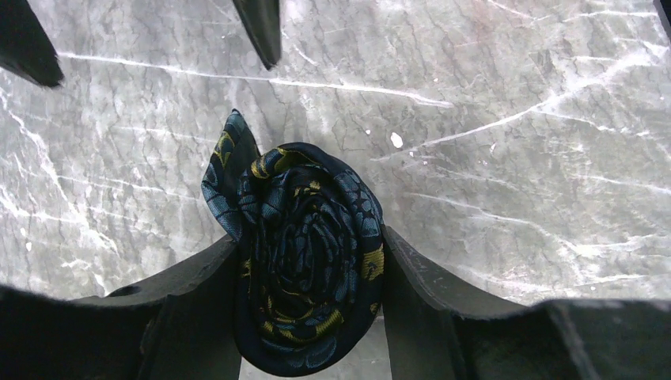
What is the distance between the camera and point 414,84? The depth is 7.1 inches.
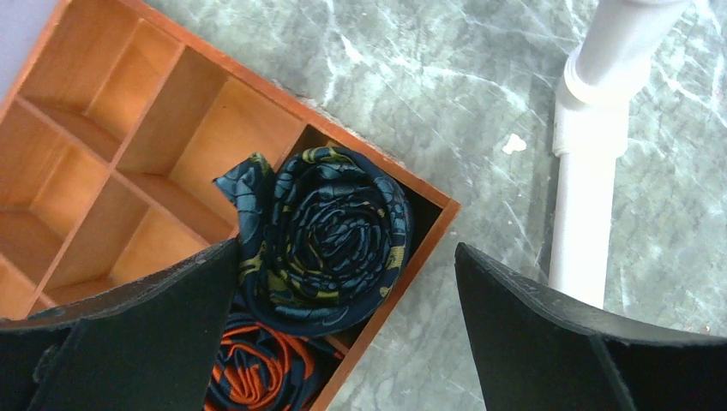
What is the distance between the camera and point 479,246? The depth is 8.6 inches.
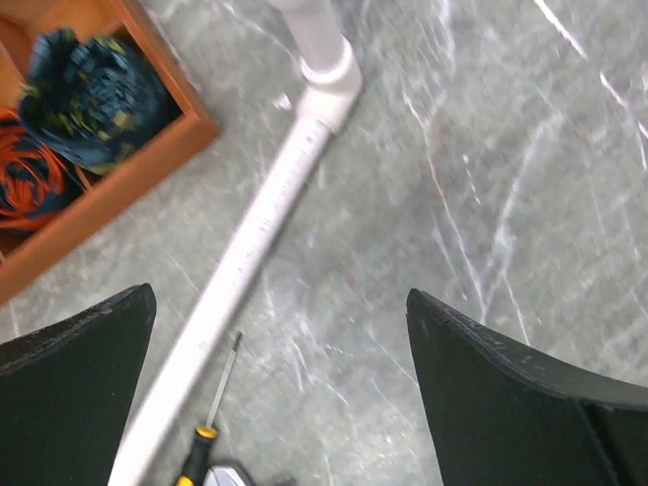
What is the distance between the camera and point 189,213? The depth is 13.0 inches.
